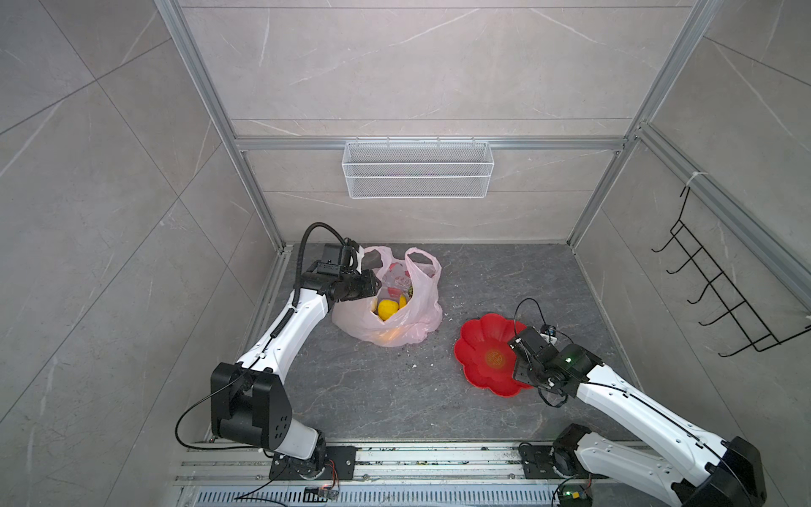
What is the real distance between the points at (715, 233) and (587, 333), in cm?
42.8
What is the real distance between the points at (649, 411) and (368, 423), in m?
0.619
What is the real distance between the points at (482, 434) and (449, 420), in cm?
8.8
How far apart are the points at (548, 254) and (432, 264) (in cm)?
52.0
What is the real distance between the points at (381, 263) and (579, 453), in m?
0.649
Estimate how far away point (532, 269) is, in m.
1.156
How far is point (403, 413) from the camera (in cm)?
82.4
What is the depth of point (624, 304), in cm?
98.0
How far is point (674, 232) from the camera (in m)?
0.797
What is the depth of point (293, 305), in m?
0.528
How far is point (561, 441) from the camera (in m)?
0.679
